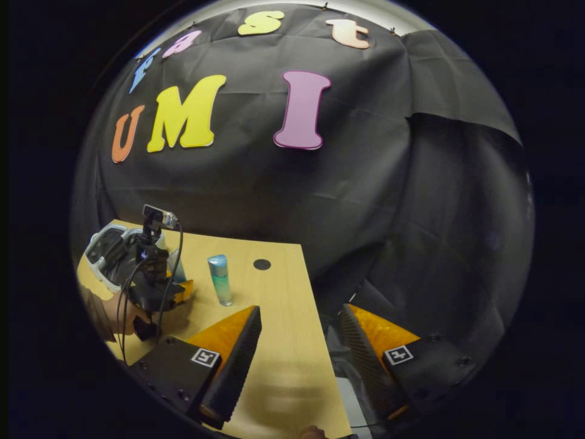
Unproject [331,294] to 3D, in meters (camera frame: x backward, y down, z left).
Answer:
(-0.928, 0.446, -0.200)

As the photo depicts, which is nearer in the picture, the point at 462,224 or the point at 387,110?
the point at 462,224

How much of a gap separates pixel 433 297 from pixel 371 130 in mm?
786

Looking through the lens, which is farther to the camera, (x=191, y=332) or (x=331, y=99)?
(x=331, y=99)

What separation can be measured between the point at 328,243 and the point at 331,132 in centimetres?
49.8

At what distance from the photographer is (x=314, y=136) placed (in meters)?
0.579

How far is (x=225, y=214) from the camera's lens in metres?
0.692

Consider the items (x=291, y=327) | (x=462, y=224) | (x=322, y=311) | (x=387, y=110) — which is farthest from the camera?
(x=322, y=311)

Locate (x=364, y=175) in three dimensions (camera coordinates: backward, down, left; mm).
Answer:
(-694, -194, -279)

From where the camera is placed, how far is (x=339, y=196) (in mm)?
712

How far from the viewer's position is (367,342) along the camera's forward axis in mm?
79

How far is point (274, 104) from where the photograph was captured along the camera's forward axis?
516 millimetres

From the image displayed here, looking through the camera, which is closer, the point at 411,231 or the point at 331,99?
the point at 331,99

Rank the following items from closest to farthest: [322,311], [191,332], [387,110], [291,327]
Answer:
[191,332] < [291,327] < [387,110] < [322,311]

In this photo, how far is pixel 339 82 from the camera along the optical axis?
509 millimetres

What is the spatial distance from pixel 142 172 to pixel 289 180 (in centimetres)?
63.2

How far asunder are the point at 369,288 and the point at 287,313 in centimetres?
63.3

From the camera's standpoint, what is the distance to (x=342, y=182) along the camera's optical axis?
2.274 feet

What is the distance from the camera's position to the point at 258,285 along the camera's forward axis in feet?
1.636

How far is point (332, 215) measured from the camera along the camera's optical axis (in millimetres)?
738

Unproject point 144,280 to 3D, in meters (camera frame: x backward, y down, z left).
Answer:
(-0.217, 0.105, 0.233)

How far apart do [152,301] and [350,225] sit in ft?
2.374

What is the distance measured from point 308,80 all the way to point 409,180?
59.6 cm
